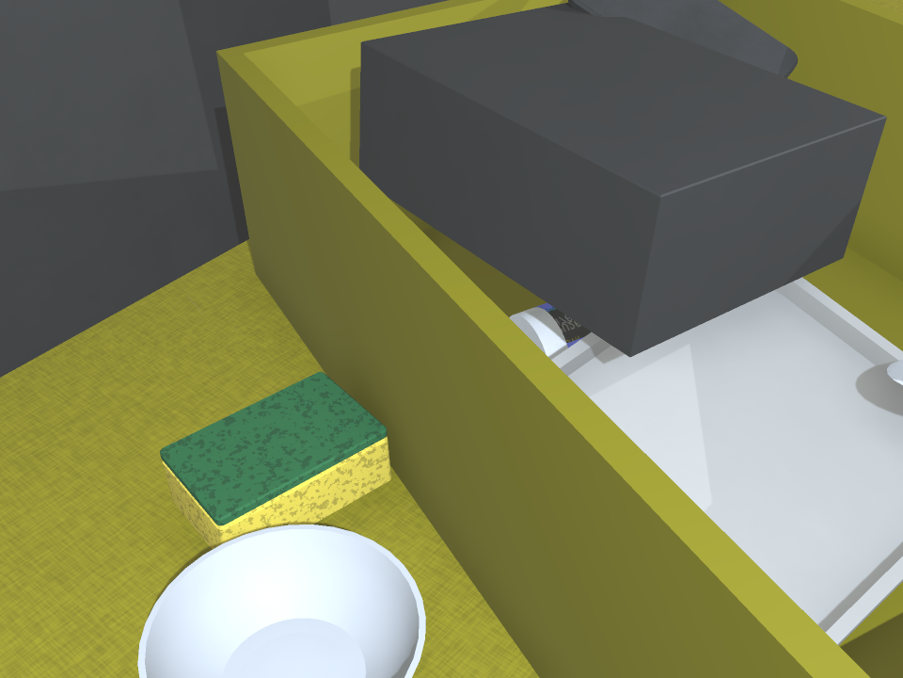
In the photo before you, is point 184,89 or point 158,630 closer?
point 158,630

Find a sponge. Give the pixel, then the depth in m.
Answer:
(277, 461), 0.550 m

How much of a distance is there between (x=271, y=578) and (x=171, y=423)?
163 millimetres

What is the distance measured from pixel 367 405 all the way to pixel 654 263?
0.652 feet

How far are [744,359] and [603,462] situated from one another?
0.256 meters

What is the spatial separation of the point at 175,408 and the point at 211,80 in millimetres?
369

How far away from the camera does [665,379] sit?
575 millimetres

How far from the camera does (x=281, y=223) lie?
2.142 feet

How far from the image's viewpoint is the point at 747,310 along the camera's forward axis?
60.8 centimetres

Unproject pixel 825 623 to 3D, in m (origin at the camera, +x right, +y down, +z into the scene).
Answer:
(0.176, 0.134, 0.490)

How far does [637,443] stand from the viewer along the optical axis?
54.9cm

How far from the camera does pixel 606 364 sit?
580mm

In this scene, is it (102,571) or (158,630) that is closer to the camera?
(158,630)

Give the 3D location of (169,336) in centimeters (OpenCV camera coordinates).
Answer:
(-19.1, -0.2, 71.0)

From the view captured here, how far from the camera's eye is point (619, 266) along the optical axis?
1.654 feet

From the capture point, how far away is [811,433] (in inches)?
21.91

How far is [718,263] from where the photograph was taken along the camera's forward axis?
52.9cm

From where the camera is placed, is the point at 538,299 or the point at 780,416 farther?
the point at 538,299
